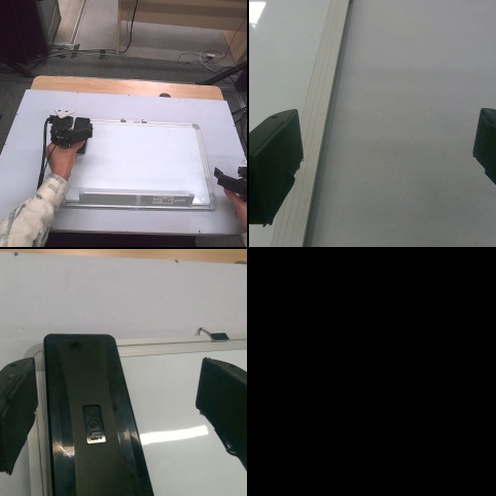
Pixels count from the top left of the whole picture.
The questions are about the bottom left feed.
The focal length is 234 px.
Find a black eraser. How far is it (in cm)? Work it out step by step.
Pixel: (90, 417)
Edges: (46, 418), (133, 415)
Span in the image = √((133 - 46)² + (418 - 415)²) = 87 px
True span ≈ 4.9 cm
Depth = focal length · true span / span in the image = 234 · 4.9 / 87 = 13.2 cm
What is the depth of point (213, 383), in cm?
9.1
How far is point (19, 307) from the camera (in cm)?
21.4
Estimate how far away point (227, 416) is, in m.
0.084
